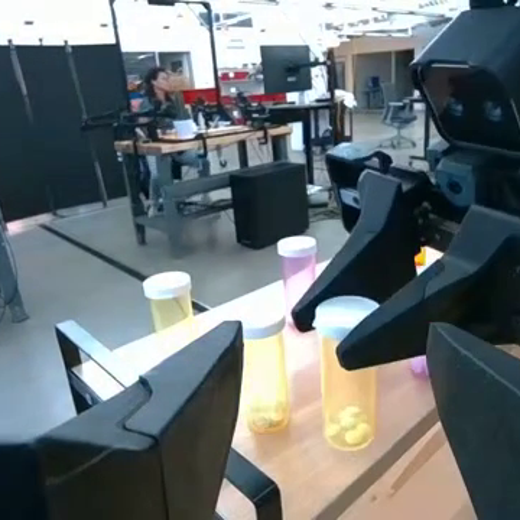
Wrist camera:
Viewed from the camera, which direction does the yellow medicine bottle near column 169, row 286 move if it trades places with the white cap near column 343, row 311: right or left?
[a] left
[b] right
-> [b] right
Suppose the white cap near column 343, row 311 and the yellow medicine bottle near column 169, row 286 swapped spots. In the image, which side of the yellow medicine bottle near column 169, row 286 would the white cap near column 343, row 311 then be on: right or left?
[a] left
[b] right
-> [a] left
